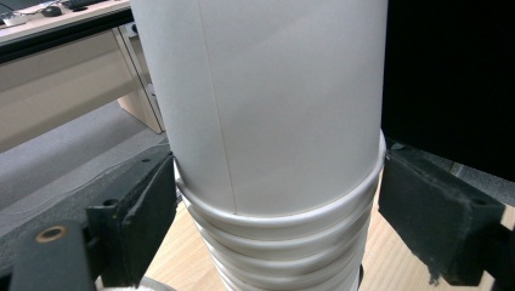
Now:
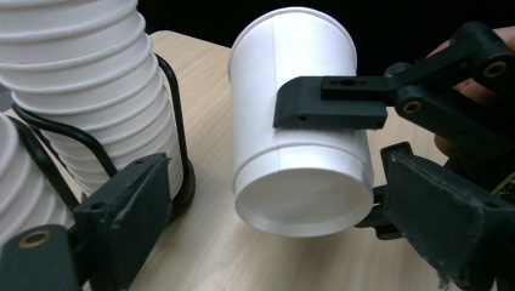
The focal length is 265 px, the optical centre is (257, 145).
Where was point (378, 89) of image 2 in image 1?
moved
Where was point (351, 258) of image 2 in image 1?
out of view
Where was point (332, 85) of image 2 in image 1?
moved
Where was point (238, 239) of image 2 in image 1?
out of view
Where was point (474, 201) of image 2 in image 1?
on the gripper
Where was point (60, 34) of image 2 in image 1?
out of view
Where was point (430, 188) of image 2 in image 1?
on the gripper
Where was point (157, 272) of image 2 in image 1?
out of view
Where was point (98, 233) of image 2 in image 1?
on the gripper
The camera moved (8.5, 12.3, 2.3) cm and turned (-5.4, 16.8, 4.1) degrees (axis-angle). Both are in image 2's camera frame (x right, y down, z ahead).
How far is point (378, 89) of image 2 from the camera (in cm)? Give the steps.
Match in image 1: it moved, so can't triangulate
Depth by eye ≈ 8.4 cm
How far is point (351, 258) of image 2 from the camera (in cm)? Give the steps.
Match in image 1: out of view, so can't triangulate
Depth by eye ≈ 23.1 cm
